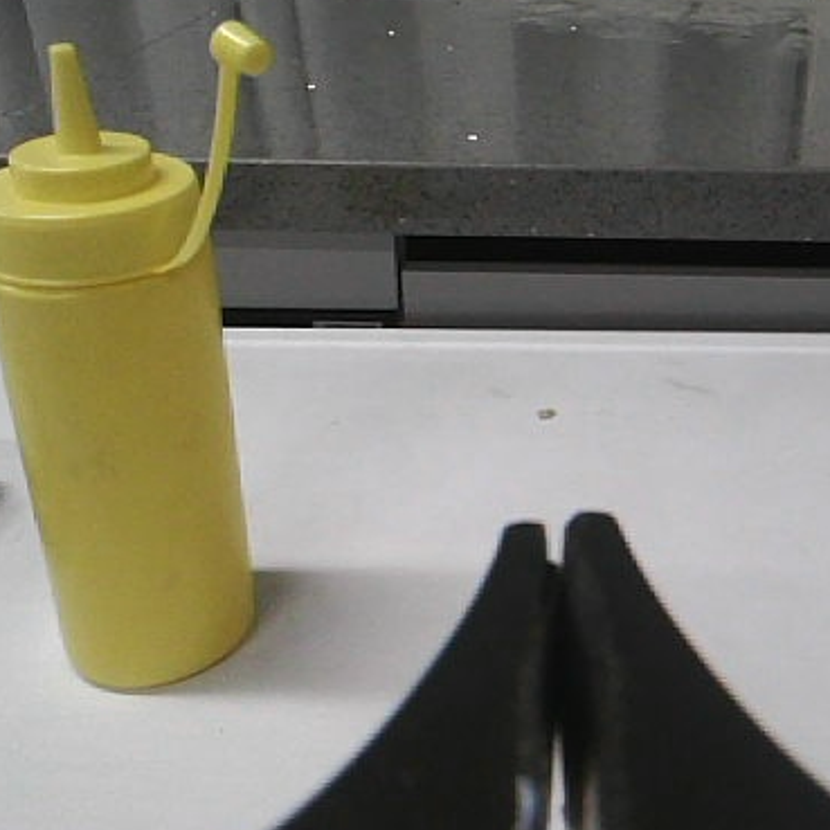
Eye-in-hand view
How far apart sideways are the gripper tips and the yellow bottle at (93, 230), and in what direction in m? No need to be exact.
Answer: 0.13 m to the left
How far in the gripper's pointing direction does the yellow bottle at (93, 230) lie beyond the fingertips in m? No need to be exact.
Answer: 0.19 m
